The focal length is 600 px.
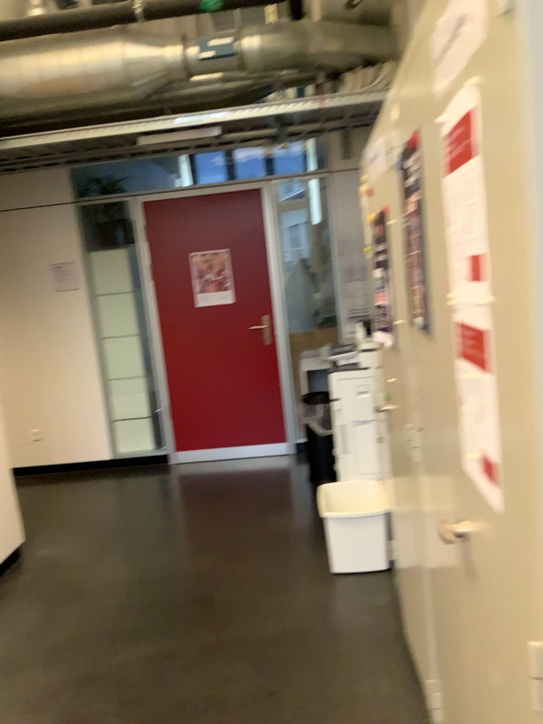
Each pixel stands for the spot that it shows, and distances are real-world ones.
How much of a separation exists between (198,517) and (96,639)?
1261 mm

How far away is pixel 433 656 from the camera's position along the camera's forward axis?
182 cm

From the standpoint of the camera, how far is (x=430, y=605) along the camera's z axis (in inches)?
67.8

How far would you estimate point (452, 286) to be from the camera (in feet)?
3.35

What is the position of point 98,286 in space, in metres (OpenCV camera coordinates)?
(-1.39, -0.55, 4.85)

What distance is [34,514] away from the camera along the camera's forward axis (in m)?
3.99

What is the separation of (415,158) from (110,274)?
3931 mm

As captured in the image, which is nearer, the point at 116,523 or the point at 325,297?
the point at 116,523

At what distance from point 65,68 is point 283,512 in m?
2.85

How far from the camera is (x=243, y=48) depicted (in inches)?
130

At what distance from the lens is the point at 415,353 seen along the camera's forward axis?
5.26 feet

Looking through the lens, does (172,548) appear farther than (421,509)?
Yes

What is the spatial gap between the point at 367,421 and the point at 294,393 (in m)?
1.65

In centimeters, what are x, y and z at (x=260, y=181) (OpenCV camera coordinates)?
(-8, -131, 453)

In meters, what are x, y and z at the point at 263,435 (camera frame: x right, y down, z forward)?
(-0.06, 0.66, 4.86)

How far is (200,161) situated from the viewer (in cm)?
451

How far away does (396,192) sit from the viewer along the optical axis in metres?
1.71

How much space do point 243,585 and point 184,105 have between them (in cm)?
266

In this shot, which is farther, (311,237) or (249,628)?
(311,237)

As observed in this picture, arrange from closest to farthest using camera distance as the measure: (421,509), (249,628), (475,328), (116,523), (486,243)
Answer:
(486,243) < (475,328) < (421,509) < (249,628) < (116,523)

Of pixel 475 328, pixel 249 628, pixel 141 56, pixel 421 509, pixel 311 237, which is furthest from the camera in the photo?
pixel 311 237

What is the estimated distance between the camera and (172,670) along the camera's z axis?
7.45 ft

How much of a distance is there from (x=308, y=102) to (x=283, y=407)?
7.67 feet
